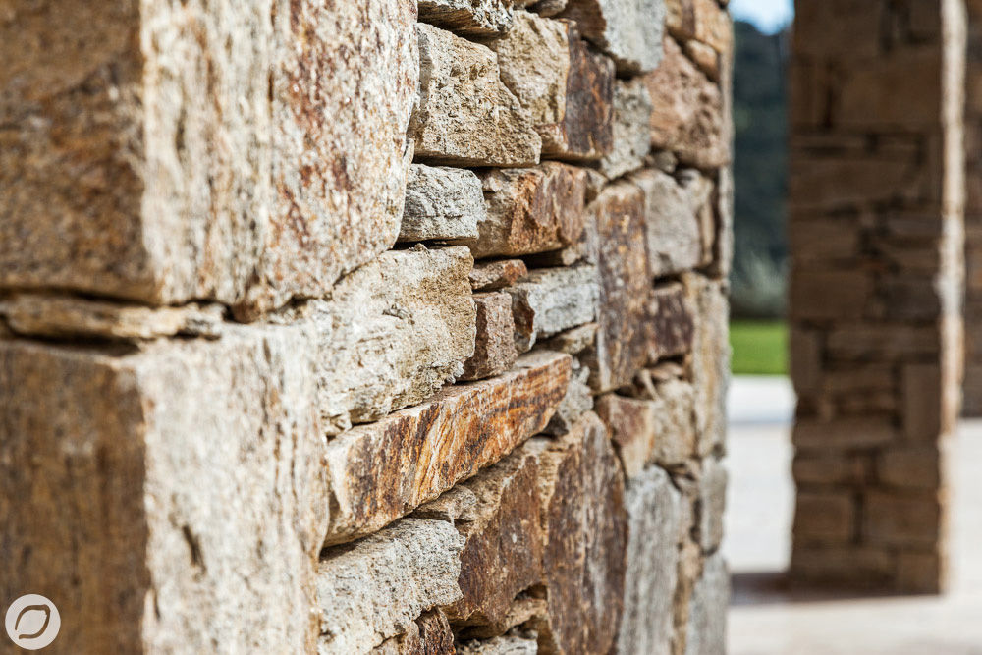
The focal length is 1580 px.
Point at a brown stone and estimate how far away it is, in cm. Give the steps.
Pixel: (438, 444)
Edge pixels: (332, 505), (568, 367)
Span in the image = sqrt((568 - 332)^2 + (505 - 367)^2) = 273 px
Actual span ≈ 24.8 cm
Depth = focal length * actual span / span in the image = 1580 * 24.8 / 273 = 143.5 cm
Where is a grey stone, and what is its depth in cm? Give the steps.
Pixel: (467, 107)
Edge pixels: (416, 27), (507, 165)
Span in the image = sqrt((507 - 416)^2 + (165 - 27)^2) = 165 px
Actual span ≈ 15.8 cm
Depth = focal length * actual span / span in the image = 1580 * 15.8 / 165 = 151.3 cm
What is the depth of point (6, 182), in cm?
114.3
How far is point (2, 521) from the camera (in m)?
1.146
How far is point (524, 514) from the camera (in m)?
1.622
